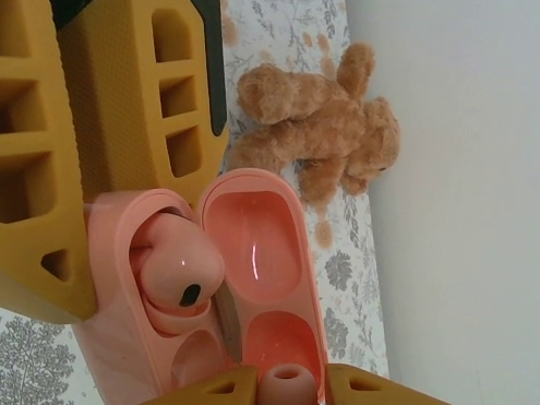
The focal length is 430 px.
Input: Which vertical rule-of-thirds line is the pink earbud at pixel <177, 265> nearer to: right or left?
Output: left
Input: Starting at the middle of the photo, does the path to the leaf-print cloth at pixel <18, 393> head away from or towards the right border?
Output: away from
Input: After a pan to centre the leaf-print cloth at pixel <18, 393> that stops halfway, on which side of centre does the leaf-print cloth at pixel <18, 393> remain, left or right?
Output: left
